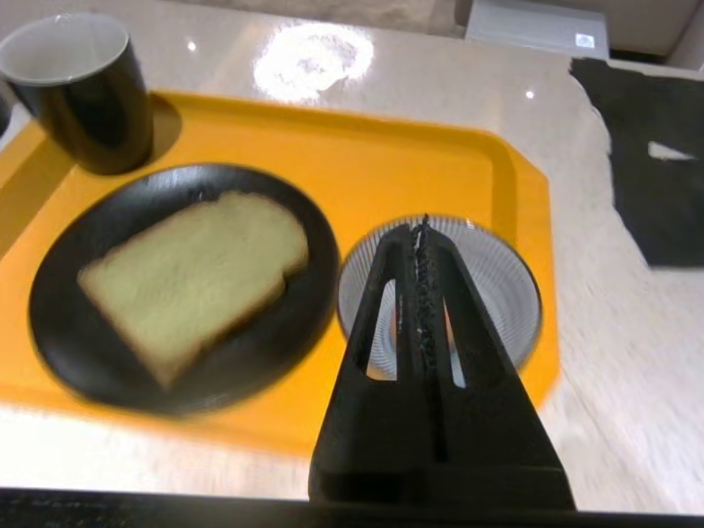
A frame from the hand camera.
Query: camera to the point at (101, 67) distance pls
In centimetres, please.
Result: In this image, the depth of the point at (101, 67) is roughly 33.2 cm.
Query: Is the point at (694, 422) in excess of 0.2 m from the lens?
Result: Yes.
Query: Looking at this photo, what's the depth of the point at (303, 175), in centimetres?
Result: The depth of the point at (303, 175) is 40.0 cm.
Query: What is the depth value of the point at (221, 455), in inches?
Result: Relative to the camera, the point at (221, 455) sits at a depth of 10.6 in.
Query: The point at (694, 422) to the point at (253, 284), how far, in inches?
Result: The real-world distance between the point at (694, 422) and the point at (253, 284) is approximately 11.1 in.
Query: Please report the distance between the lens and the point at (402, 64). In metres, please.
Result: The point at (402, 64) is at a depth of 0.492 m.
